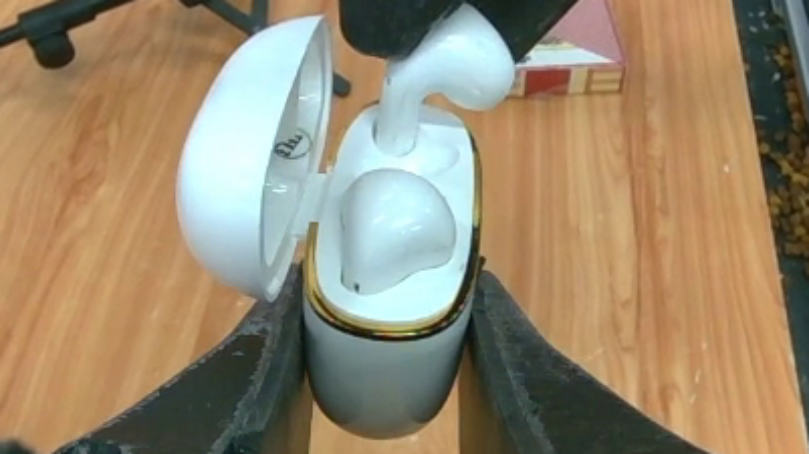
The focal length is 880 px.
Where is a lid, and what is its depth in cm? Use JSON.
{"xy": [251, 160], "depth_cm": 10.5}
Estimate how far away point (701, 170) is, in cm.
46.5
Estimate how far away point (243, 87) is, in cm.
11.4
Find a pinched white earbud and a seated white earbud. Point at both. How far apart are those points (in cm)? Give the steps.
Pinched white earbud: pixel (448, 63), depth ≈ 12.7 cm
Seated white earbud: pixel (396, 227), depth ≈ 11.0 cm
Offset across the image ≈ 2.4 cm
Depth offset = 12.7 − 11.0 = 1.7 cm
Distance = √(offset across the image² + depth offset²) = √(2.4² + 1.7²) = 2.9 cm
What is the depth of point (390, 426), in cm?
11.6
